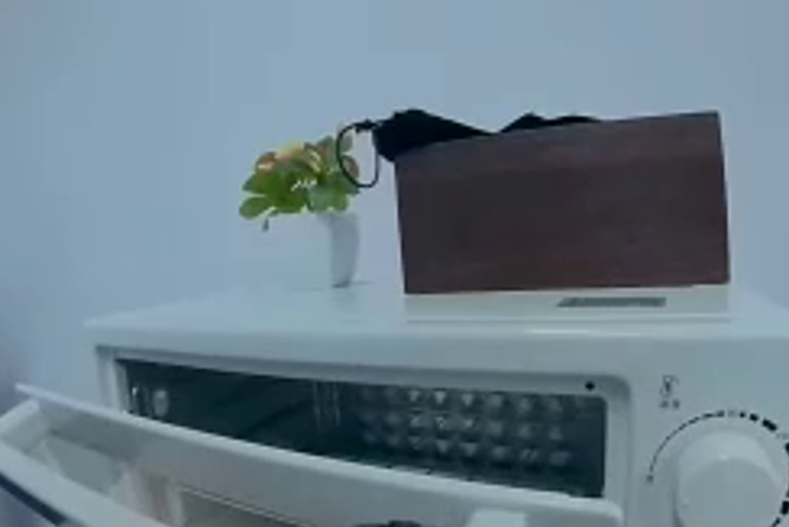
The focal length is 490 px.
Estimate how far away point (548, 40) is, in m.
0.948
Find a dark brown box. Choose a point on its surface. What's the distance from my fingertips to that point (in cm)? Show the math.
Where the fingertips would meet: pixel (366, 525), depth ≈ 10.7 cm
Dark brown box: pixel (564, 205), depth ≈ 27.5 cm
Forward = object depth - fingertip depth = 27.5 - 10.7 = 16.8 cm
Right of the fingertips ≈ 10.5 cm
Down from the fingertips ≈ -10.6 cm
Straight-line distance = sqrt(forward^2 + right^2 + down^2) = sqrt(16.8^2 + 10.5^2 + (-10.6)^2) = 22.5 cm
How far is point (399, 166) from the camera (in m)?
0.313
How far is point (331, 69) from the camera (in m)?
1.065
